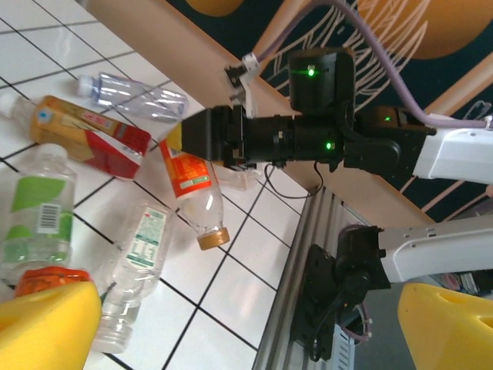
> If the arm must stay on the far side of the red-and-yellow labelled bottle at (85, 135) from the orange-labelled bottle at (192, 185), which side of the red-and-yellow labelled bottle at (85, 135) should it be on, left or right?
left
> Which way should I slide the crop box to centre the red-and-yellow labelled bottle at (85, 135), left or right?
left
